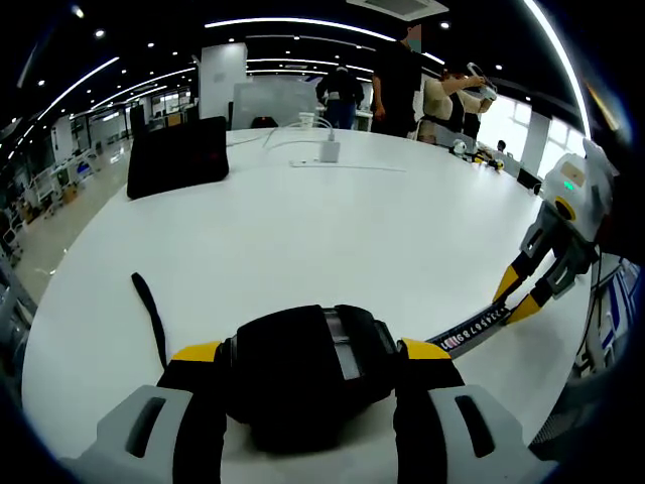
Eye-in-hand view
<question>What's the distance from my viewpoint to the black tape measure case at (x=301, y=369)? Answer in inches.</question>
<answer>Around 2.5 inches</answer>
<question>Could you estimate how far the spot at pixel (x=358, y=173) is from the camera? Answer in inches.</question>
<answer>Around 17.7 inches</answer>
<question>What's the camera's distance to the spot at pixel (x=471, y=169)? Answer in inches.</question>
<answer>Around 30.1 inches</answer>
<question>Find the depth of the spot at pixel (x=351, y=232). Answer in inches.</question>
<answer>Around 10.7 inches</answer>
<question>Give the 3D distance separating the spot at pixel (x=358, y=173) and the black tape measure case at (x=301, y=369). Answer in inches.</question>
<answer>Around 17.6 inches</answer>
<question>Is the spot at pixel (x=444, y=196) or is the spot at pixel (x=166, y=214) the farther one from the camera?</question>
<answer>The spot at pixel (x=444, y=196)</answer>
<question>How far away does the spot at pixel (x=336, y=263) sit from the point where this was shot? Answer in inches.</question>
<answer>Around 8.9 inches</answer>
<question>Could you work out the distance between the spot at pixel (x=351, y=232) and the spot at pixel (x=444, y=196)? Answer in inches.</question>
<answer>Around 12.1 inches</answer>
